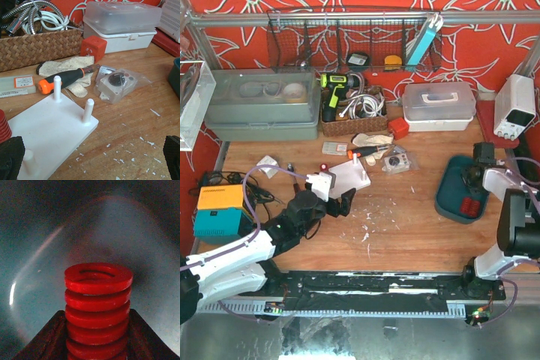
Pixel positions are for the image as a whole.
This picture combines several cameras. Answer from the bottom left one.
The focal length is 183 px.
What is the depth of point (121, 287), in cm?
7.7
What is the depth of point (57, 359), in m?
0.07
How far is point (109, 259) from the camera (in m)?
0.11
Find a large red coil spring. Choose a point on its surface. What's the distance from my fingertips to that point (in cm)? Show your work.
Where the fingertips would meet: pixel (97, 318), depth ≈ 9.6 cm
Large red coil spring: pixel (98, 308), depth ≈ 7.4 cm
Forward = object depth − fingertip depth = 7.4 − 9.6 = -2.2 cm
Right of the fingertips ≈ 0.0 cm
Down from the fingertips ≈ -1.2 cm
Straight-line distance = √(forward² + right² + down²) = √((-2.2)² + 0.0² + (-1.2)²) = 2.5 cm
